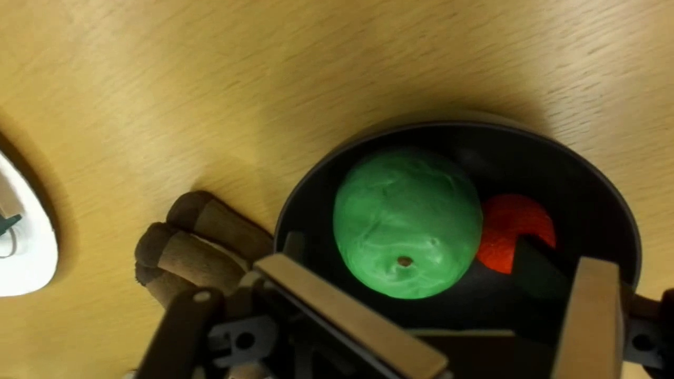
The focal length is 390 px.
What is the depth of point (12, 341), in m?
0.46
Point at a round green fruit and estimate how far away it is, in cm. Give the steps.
Position in the image: (408, 226)
Edge pixels: (334, 205), (480, 242)
Apparent size = √((480 - 334)² + (242 - 205)²) = 151 px
True size ≈ 7.2 cm
Depth = focal length × true size / apparent size = 390 × 7.2 / 151 = 18.6 cm
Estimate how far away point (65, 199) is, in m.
0.31
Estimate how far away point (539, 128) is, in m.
0.21
